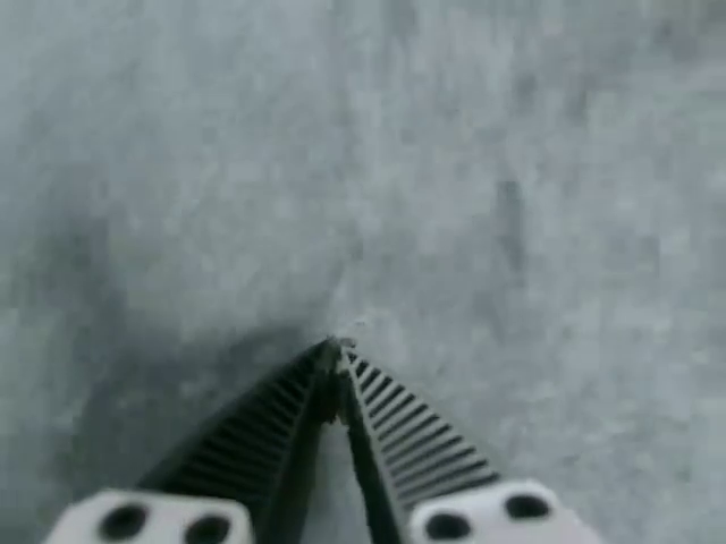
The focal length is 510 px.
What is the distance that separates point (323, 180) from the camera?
157 millimetres

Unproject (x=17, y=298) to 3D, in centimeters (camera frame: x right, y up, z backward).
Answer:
(-11.3, -0.9, -16.7)

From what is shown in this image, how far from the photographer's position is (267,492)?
0.080 m

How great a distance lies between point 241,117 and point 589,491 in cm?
14.7

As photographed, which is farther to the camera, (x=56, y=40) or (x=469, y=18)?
(x=56, y=40)

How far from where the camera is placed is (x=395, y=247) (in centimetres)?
14.8

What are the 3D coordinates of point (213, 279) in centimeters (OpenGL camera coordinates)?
(-4.6, -0.2, -15.6)

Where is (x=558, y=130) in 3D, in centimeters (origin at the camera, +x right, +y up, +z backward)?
(5.6, 4.0, -14.7)

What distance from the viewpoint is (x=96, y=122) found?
0.177 m

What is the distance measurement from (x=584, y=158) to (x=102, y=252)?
15.0cm

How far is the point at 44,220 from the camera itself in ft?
0.565

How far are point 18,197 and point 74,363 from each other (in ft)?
0.209

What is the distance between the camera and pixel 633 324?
13.2 centimetres

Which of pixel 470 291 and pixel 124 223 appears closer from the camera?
pixel 470 291

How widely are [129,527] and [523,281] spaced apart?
0.107 m

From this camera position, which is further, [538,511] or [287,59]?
[287,59]

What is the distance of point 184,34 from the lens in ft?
0.590

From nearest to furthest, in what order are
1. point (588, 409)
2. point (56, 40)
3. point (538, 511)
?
point (538, 511)
point (588, 409)
point (56, 40)

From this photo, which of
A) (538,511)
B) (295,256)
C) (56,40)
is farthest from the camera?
(56,40)

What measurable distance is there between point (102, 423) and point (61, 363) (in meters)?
0.024

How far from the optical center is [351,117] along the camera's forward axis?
16.0cm

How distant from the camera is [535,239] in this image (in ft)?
0.462
